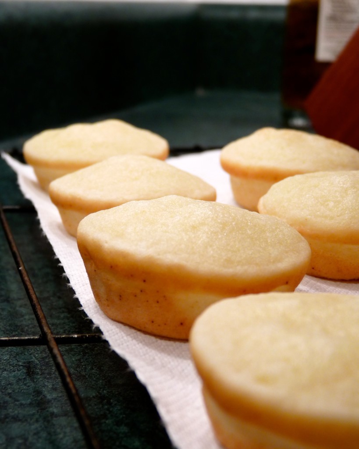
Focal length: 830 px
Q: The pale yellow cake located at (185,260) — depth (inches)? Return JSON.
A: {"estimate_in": 9.8}
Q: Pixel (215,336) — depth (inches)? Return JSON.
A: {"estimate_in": 8.5}
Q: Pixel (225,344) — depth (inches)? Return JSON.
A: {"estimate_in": 8.3}
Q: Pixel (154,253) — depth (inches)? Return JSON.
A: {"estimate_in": 9.9}
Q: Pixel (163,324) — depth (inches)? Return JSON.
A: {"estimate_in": 10.2}
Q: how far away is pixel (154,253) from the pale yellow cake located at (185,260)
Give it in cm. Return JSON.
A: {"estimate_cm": 1.0}
